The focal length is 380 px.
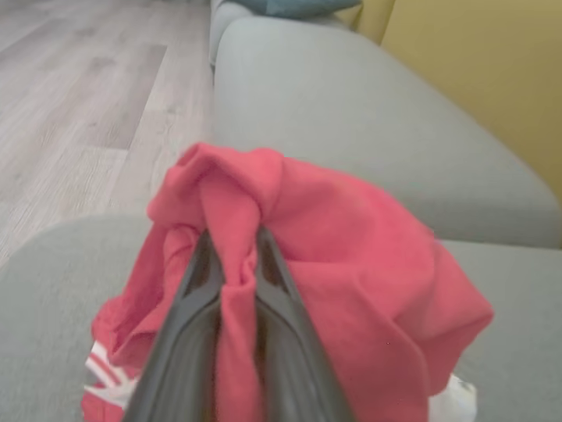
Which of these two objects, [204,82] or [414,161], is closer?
[414,161]

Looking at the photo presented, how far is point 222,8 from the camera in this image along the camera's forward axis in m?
1.582

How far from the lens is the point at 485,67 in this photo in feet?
3.190

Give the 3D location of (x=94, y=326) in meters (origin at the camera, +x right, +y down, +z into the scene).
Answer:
(-0.123, 0.076, 0.239)

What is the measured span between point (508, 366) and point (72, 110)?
56.04 inches

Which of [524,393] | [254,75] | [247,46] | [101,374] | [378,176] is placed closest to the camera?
[101,374]

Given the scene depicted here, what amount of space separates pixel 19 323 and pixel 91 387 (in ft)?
0.332

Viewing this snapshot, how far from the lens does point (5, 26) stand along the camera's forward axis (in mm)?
1888

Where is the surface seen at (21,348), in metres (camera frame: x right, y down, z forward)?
(-0.188, 0.101, 0.255)

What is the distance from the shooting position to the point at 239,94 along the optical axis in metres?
0.825

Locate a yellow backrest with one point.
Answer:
(554, 87)

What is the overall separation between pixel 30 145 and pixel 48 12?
5.782 ft

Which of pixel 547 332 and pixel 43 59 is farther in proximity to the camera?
pixel 43 59

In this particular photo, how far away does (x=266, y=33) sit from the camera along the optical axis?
3.854ft

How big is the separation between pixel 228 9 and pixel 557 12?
1.153 metres

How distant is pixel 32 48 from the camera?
5.583 feet

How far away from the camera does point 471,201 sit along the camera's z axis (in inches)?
24.66

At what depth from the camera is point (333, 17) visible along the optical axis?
1.707 meters
